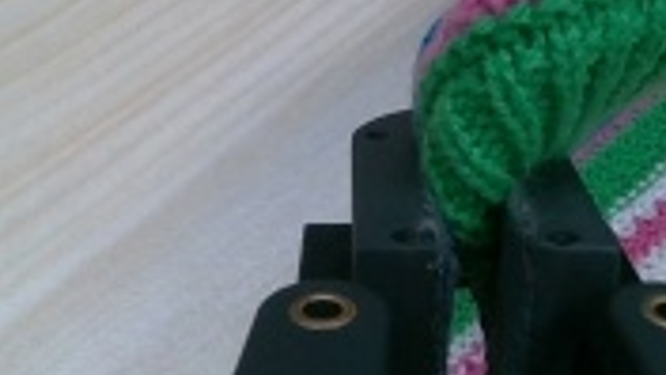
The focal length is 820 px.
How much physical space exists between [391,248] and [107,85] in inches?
5.41

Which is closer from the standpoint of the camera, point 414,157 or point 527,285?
point 527,285

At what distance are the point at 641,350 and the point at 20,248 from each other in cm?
14.4

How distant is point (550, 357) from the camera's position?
80mm

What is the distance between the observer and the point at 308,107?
0.652 feet

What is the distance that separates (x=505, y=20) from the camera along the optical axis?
3.44 inches

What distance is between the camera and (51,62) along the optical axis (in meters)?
0.20

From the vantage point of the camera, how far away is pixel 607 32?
0.09 m

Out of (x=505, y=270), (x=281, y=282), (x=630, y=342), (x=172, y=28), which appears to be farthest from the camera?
(x=172, y=28)

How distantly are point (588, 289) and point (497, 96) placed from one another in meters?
0.02

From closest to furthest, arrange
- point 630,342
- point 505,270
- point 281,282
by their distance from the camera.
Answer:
1. point 630,342
2. point 505,270
3. point 281,282

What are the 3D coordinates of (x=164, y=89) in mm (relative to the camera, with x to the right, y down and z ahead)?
(-41, -24, 201)

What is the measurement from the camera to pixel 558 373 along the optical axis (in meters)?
0.08

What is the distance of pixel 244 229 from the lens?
0.597 ft

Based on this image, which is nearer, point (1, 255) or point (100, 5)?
point (1, 255)

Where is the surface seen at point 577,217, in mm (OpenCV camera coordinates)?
(25, 3, 84)

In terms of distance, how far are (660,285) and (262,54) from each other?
14.6cm

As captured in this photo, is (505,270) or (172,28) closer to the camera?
(505,270)

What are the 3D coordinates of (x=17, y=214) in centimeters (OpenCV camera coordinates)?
(-6.8, 0.5, 18.2)

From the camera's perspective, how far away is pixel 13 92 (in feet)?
0.65

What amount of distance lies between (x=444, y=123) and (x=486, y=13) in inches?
0.51

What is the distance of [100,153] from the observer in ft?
0.62

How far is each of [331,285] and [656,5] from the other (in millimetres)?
46
